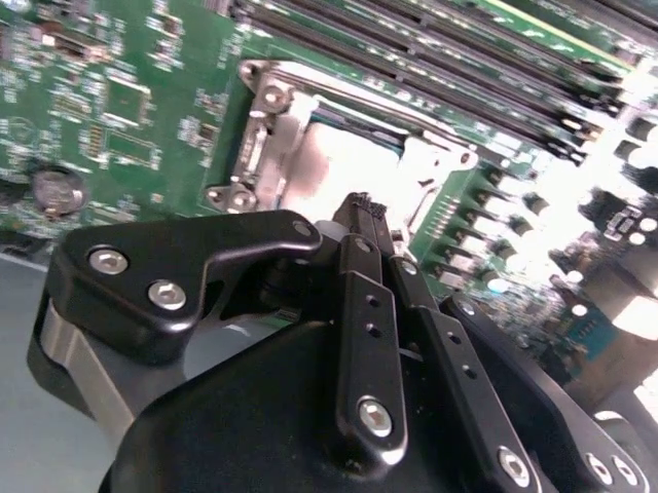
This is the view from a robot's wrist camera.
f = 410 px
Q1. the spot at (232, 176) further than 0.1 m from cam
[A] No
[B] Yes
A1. [B] Yes

